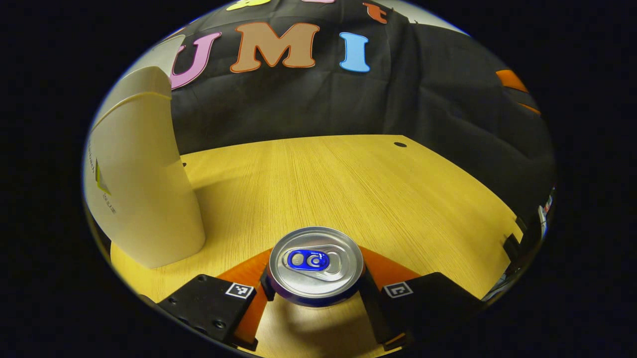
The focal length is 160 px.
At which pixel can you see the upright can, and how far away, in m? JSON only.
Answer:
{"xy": [315, 265], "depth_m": 0.092}

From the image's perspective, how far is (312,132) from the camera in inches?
26.21

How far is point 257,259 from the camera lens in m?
0.107

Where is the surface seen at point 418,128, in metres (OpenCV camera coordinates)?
(0.486, -0.290, 0.616)

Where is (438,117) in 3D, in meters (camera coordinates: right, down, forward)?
(0.597, -0.354, 0.551)

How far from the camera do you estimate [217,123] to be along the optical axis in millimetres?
490

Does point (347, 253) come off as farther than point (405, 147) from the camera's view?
No

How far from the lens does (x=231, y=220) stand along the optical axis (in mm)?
205

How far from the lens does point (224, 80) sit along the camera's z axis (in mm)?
385

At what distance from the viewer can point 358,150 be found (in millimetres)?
439

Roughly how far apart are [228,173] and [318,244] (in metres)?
0.306

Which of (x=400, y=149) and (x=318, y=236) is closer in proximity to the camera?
(x=318, y=236)

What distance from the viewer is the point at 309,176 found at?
12.27 inches

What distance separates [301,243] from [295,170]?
24.4 centimetres

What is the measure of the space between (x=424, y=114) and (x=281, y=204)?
769 millimetres

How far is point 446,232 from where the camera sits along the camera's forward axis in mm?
175

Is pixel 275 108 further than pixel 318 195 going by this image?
Yes

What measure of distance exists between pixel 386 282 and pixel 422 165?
40.1 cm
